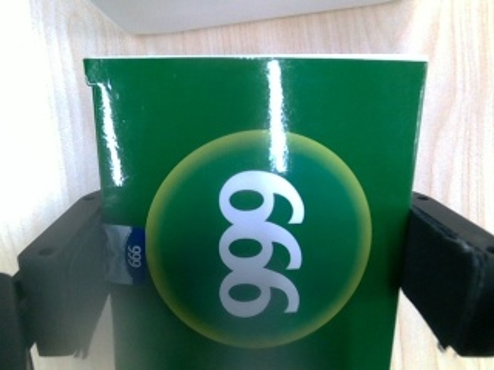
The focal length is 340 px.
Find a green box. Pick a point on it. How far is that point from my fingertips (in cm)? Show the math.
Where the fingertips would meet: at (248, 210), depth: about 11.2 cm
Green box: at (257, 145), depth: about 7.6 cm
Ahead = object depth - fingertip depth = 7.6 - 11.2 = -3.6 cm
Right of the fingertips: about -0.1 cm
Down from the fingertips: about -1.7 cm
Straight-line distance = sqrt(ahead^2 + right^2 + down^2) = sqrt((-3.6)^2 + (-0.1)^2 + (-1.7)^2) = 4.0 cm
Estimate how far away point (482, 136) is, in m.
0.17
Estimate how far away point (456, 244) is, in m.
0.07
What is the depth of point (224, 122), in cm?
7.6
